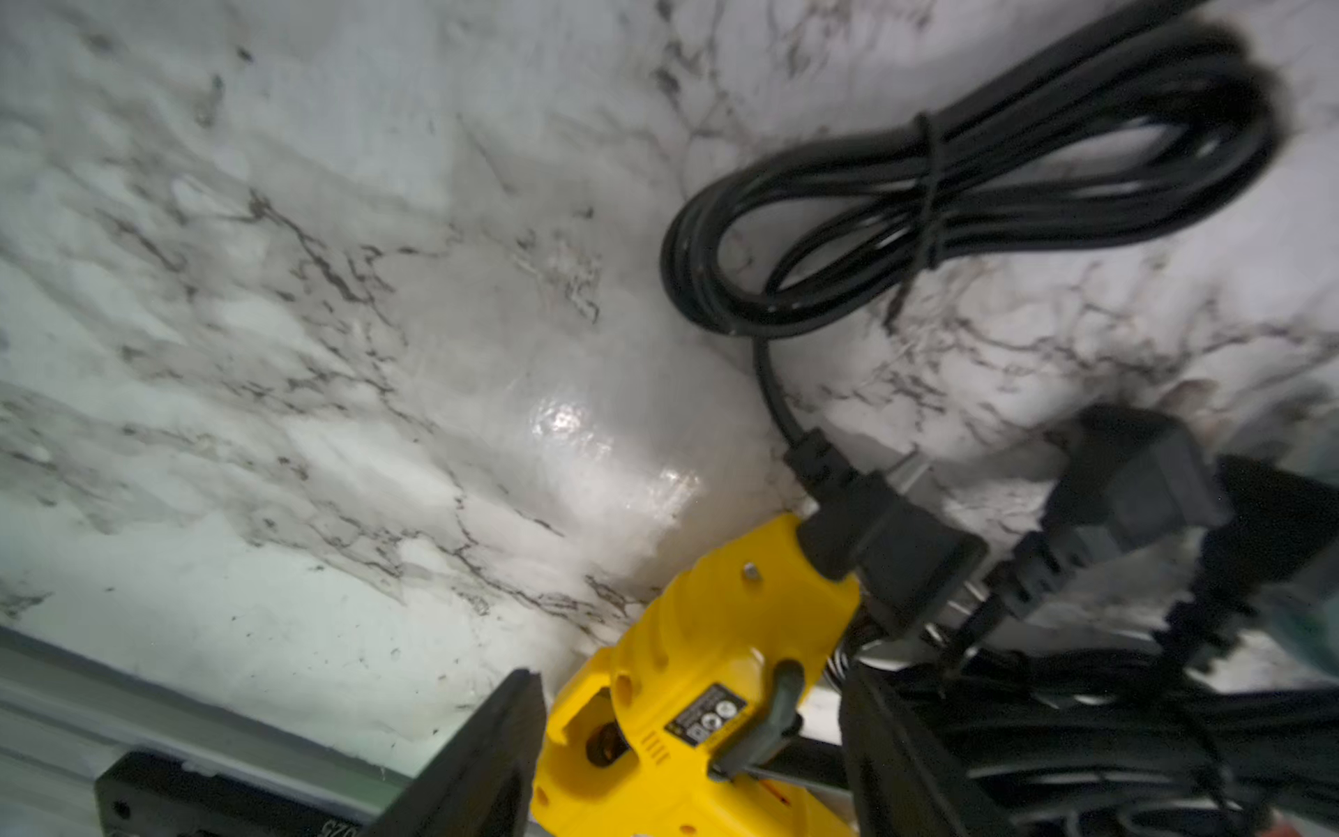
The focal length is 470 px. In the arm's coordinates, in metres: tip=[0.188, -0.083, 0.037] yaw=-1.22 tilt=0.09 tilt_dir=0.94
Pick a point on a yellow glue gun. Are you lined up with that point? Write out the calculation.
Yellow glue gun: pixel (695, 651)
Where the gripper would land: (685, 689)
Offset right in the image: about 0.001 m
Offset up in the image: about 0.007 m
Image right, in the arm's axes = (cos(yaw), sin(yaw)) = (cos(-1.22), sin(-1.22)) = (0.344, -0.939)
Image up, in the arm's axes = (-sin(yaw), cos(yaw)) = (0.939, 0.344)
Move = offset right * image right + offset up * image up = 0.001 * (0.344, -0.939) + 0.007 * (0.939, 0.344) = (0.007, 0.001) m
New position = tip + move = (0.188, -0.083) + (0.007, 0.001) = (0.195, -0.082) m
Length of the move = sqrt(0.007^2 + 0.001^2) = 0.007 m
Lined up (within 0.02 m)? 0.007 < 0.02, so yes
